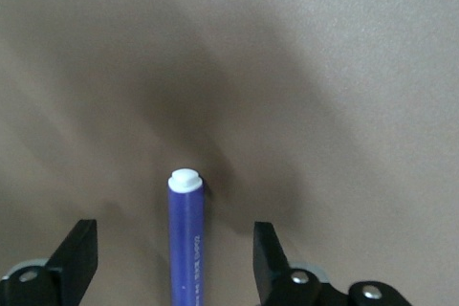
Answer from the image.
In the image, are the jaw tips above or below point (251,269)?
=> Above
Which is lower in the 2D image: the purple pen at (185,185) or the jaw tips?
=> The jaw tips
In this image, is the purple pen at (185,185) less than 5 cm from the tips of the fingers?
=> Yes
